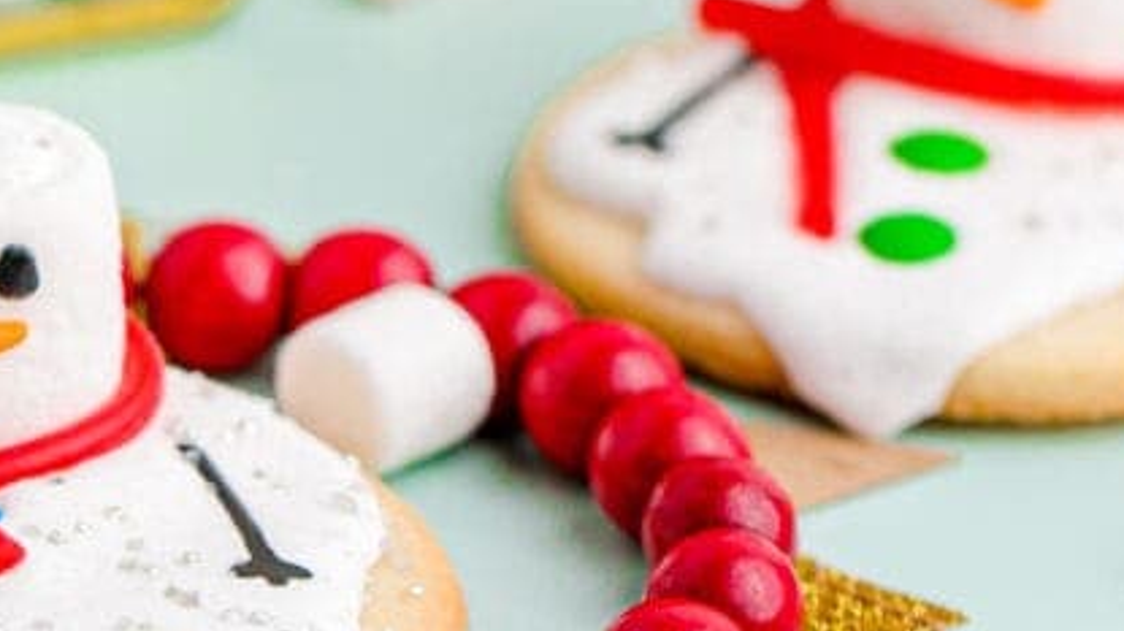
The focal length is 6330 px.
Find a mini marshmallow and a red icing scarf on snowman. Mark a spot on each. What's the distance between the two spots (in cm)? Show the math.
Mini marshmallow: at (388, 377), depth ≈ 49.5 cm
Red icing scarf on snowman: at (916, 66), depth ≈ 52.7 cm
Gap across the image ≈ 5.3 cm
Depth gap = 52.7 − 49.5 = 3.2 cm
Total distance = √(gap across the image² + depth gap²) = √(5.3² + 3.2²) = 6.2 cm
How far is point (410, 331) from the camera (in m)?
0.499
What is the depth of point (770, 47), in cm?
53.6
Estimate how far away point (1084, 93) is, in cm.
52.4
